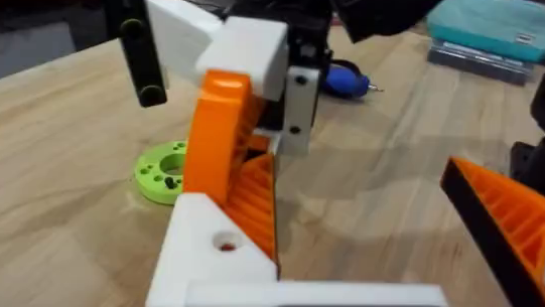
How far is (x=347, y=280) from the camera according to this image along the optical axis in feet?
1.080

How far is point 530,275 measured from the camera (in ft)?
0.362

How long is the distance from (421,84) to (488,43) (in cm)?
18.8

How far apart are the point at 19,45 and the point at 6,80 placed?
39.60 inches

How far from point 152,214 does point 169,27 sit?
0.632ft

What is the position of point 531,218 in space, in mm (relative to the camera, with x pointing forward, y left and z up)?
(126, -90, -23)

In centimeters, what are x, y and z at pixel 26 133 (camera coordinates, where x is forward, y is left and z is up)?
(45.7, 30.5, 2.5)

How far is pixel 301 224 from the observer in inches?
14.85

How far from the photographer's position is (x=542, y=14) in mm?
698

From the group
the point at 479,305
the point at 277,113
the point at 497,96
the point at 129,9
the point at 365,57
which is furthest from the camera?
the point at 365,57

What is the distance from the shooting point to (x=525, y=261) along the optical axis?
0.115 metres

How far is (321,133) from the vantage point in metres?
0.515

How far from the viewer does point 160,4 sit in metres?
0.260

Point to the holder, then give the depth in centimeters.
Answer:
(158,189), 37.2 centimeters

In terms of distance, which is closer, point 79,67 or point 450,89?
point 79,67

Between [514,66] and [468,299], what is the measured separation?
55.9cm

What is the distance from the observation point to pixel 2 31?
132.0 centimetres

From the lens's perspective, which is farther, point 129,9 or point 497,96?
point 497,96
